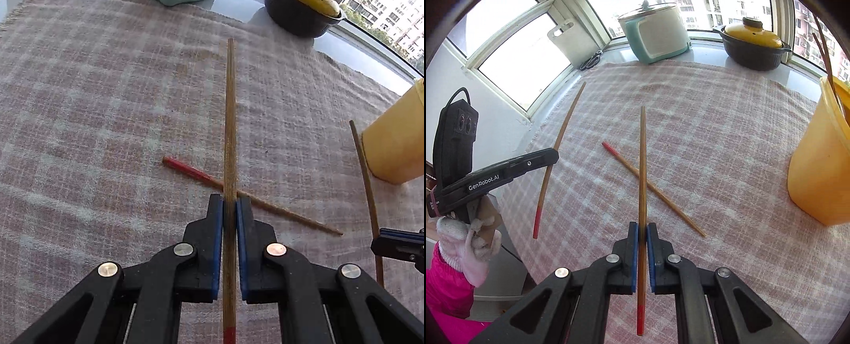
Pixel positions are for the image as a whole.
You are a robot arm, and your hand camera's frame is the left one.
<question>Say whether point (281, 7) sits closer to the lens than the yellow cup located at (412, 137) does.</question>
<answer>No.</answer>
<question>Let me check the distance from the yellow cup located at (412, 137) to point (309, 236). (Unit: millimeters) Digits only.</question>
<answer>191</answer>
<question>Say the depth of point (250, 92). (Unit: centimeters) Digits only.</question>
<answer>29.7</answer>
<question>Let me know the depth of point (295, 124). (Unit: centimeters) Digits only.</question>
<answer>30.1</answer>
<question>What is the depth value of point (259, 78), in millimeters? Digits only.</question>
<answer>313</answer>
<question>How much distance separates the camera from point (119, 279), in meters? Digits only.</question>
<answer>0.070</answer>
